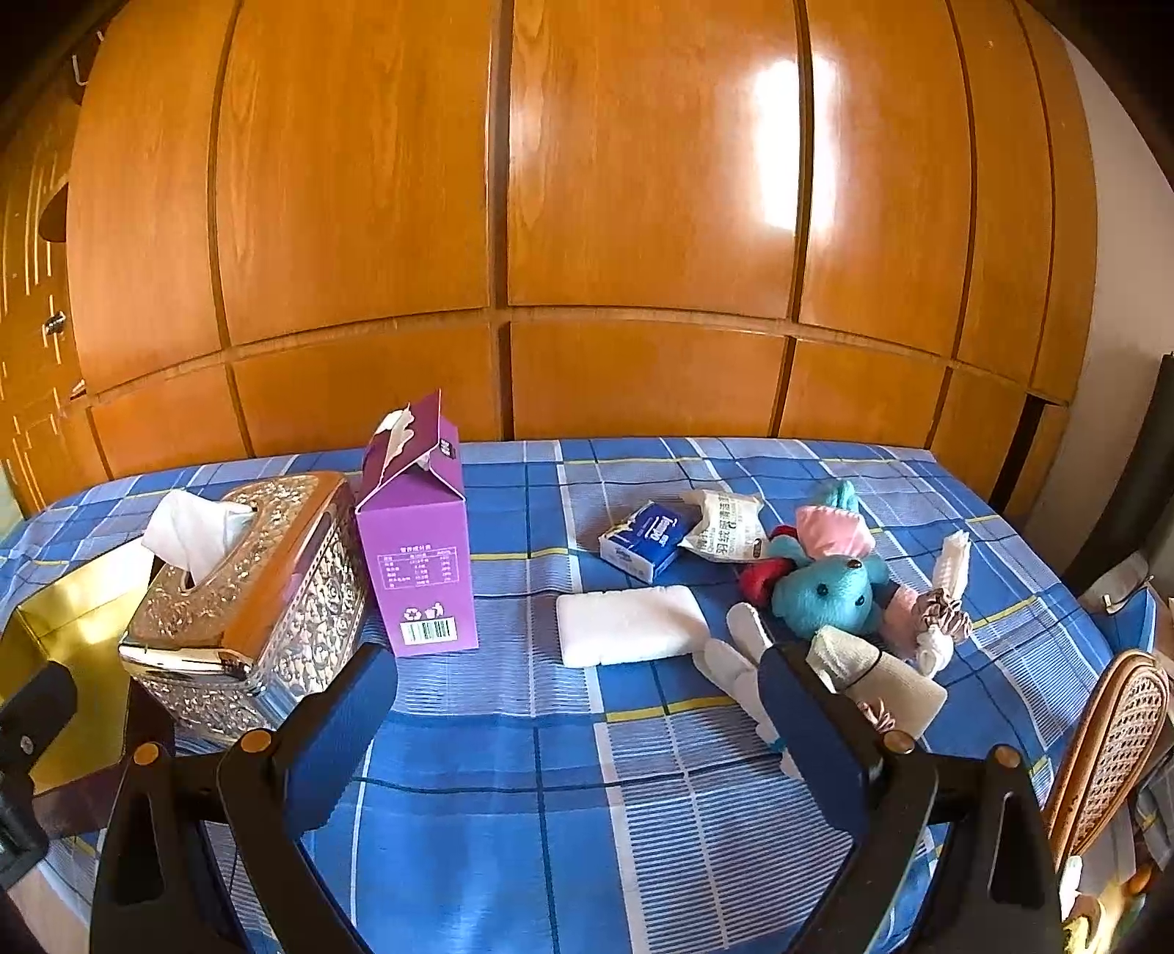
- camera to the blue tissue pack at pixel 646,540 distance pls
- Approximately 35.8 cm.
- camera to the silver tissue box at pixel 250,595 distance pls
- Approximately 17.1 cm.
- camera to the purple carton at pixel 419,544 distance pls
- Approximately 23.0 cm.
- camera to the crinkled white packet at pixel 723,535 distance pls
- Approximately 35.2 cm.
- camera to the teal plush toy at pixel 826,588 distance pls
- Approximately 27.2 cm.
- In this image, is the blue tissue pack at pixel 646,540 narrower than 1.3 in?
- No.
